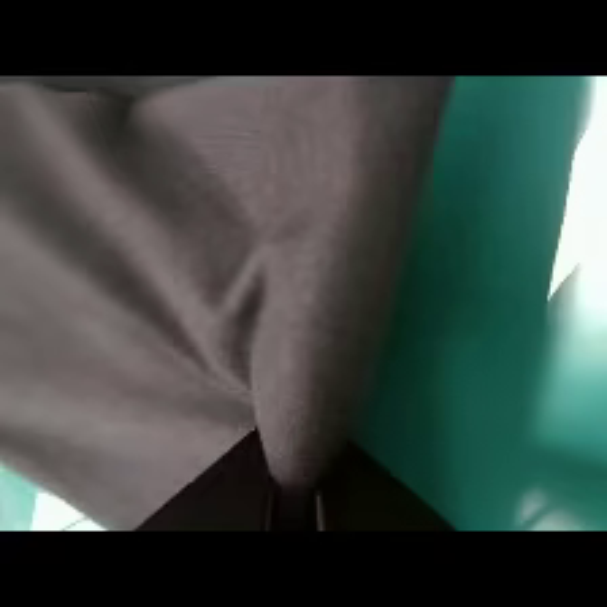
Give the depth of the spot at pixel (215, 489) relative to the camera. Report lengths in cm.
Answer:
Roughly 11.8 cm.
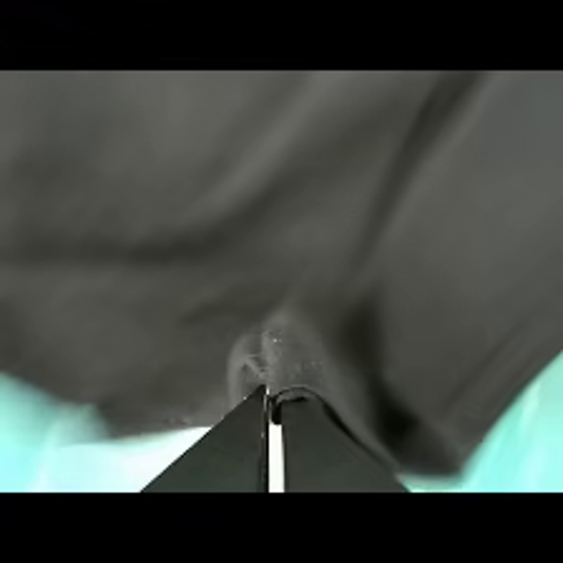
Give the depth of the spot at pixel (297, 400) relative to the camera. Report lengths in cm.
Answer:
Roughly 15.2 cm.
